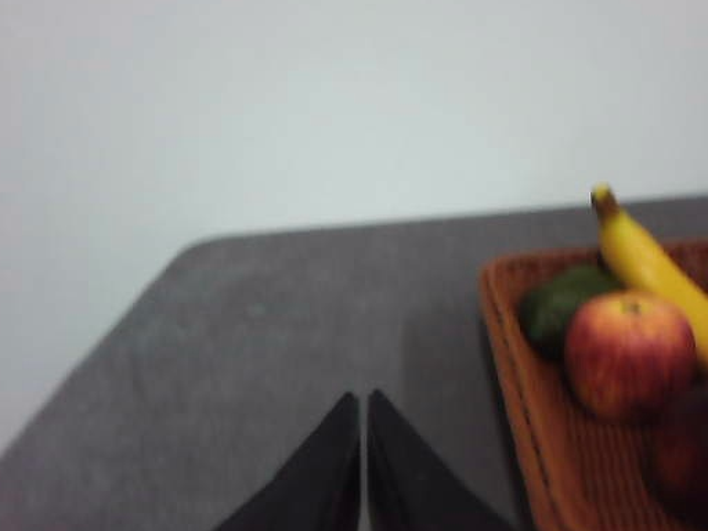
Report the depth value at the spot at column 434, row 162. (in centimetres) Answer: 72.5 cm
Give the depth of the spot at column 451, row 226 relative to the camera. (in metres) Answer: 0.731 m
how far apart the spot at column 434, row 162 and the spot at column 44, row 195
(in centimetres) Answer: 46.6 cm
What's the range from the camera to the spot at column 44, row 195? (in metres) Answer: 0.761 m
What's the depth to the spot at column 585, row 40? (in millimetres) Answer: 662 mm
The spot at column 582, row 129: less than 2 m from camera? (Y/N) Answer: Y
